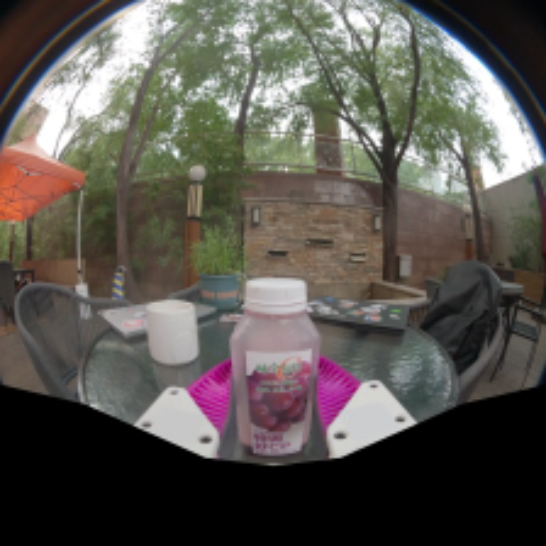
Prompt: Which has the larger depth value, the white cup at column 171, row 330 or the surface at column 420, row 340? Tell me briefly.
Response: Looks like the surface at column 420, row 340.

Prompt: As seen in the photo, which lies farther from the camera: the surface at column 210, row 310 or the surface at column 230, row 325? Tell me briefly.
Response: The surface at column 210, row 310 lies farther out.

Prompt: What's the camera depth reading for the surface at column 210, row 264 in m? Round it. Tell me briefly.
Response: Somewhere near 0.67 m.

Prompt: Has the surface at column 145, row 381 got more than 0.5 m of space between it and the camera? Return a boolean.
Response: false

Prompt: So how far away from us is the surface at column 127, row 357 in this picture in m? Round it. Tell me briefly.
Response: Approximately 0.29 m.

Prompt: Measure the straight-line distance from the surface at column 420, row 340 to the surface at column 169, row 344. Give it in m. Round it. Tell me briefly.
Response: Looks like 0.52 m.

Prompt: How much distance separates the camera from the surface at column 169, row 344 in m? Round it. Tell me briefly.
Response: Roughly 0.30 m.

